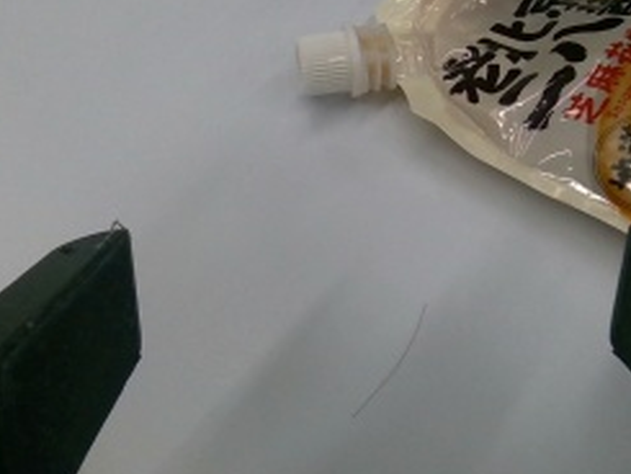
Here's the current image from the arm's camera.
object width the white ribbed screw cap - 0.018 m.
